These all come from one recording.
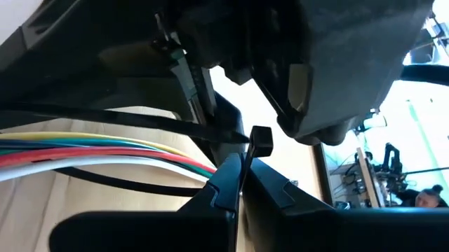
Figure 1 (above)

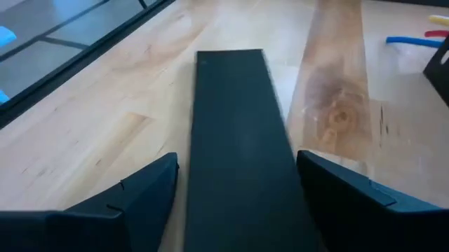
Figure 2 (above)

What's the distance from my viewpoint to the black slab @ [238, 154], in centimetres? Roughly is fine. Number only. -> 10
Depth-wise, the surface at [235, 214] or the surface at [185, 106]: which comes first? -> surface at [235, 214]
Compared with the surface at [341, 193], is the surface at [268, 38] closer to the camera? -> no
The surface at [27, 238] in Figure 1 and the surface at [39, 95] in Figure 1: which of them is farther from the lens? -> surface at [27, 238] in Figure 1
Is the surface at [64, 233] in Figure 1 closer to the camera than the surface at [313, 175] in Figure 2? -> yes
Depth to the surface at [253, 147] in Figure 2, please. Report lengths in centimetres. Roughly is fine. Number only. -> 11
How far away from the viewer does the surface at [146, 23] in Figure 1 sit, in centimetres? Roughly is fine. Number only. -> 7
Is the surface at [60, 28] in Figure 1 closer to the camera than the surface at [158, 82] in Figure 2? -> yes
